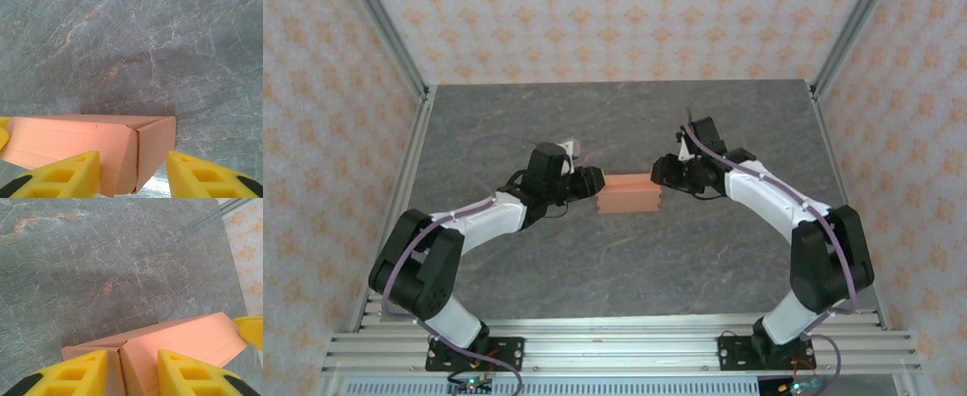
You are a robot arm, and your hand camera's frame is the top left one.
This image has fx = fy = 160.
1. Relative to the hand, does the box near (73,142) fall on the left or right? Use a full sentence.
The box near (73,142) is positioned to the gripper's left.
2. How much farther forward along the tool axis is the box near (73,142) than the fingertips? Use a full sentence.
The approach-axis offset between the TCP and the box near (73,142) is 0.023 m.
